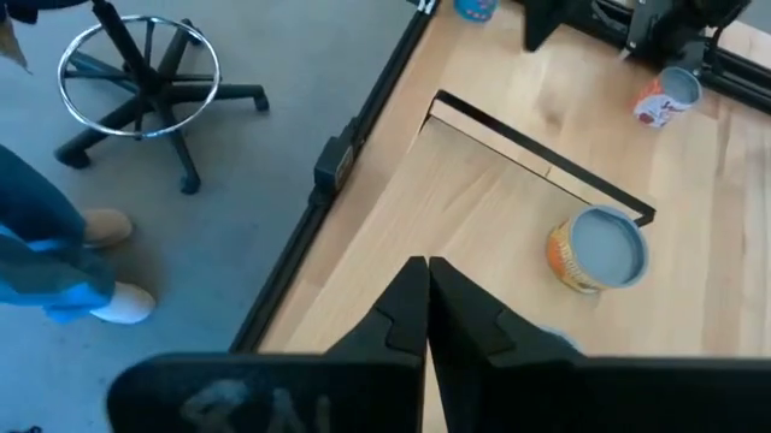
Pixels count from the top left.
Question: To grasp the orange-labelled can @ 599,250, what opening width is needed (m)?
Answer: approximately 0.07 metres

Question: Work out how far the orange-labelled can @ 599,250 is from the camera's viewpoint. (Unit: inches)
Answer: approximately 12 inches

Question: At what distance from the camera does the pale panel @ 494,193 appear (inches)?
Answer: approximately 13 inches

